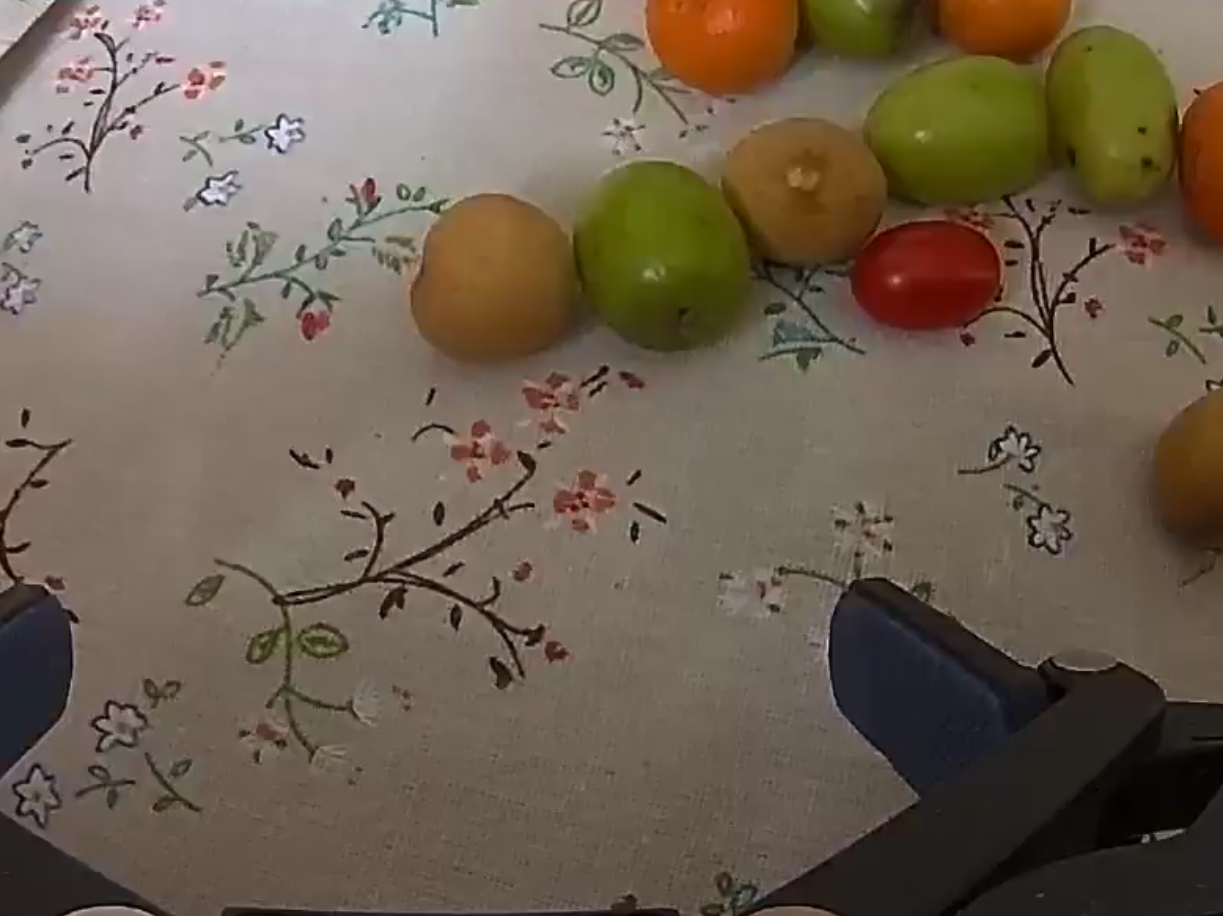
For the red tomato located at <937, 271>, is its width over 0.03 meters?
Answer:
Nope.
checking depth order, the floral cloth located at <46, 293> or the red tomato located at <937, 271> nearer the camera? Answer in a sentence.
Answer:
Of the floral cloth located at <46, 293> and the red tomato located at <937, 271>, the one in front from the camera's view is the red tomato.
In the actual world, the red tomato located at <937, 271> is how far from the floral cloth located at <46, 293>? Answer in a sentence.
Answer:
In the real scene, the red tomato located at <937, 271> and the floral cloth located at <46, 293> are separated by 17.4 centimeters, point to point.
